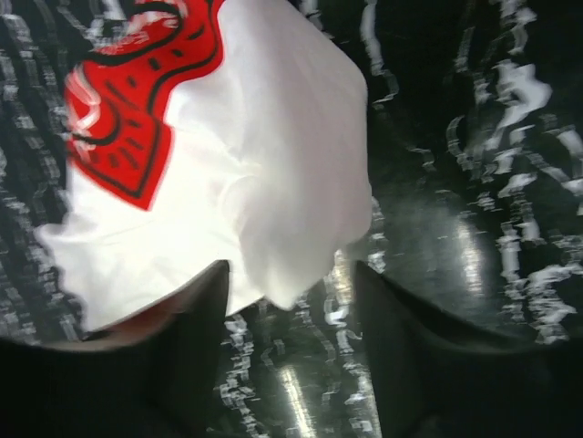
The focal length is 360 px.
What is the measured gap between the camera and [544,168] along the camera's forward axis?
9.81 inches

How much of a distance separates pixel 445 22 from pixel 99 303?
516 mm

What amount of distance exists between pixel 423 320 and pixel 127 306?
447 mm

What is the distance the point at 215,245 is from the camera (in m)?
0.36

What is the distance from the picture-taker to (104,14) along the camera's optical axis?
34.0 cm

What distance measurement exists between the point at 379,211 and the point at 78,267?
412mm

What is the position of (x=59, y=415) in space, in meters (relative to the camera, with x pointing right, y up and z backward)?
(-0.032, -0.026, -0.047)

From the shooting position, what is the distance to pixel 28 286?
0.55 meters

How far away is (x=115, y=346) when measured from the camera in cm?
6.4

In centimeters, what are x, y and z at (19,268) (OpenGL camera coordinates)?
(-42.7, -7.1, -54.6)

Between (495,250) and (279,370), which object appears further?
(279,370)

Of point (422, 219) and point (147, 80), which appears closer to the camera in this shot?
point (147, 80)

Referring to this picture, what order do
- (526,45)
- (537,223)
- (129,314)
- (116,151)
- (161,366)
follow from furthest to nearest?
1. (129,314)
2. (116,151)
3. (537,223)
4. (526,45)
5. (161,366)

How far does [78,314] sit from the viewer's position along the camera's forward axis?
1.732 feet

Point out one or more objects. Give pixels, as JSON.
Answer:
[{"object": "white cloth", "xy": [264, 192]}]

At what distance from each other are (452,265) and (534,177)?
9.0cm

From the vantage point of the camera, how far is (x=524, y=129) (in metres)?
0.25

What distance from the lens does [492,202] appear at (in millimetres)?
269
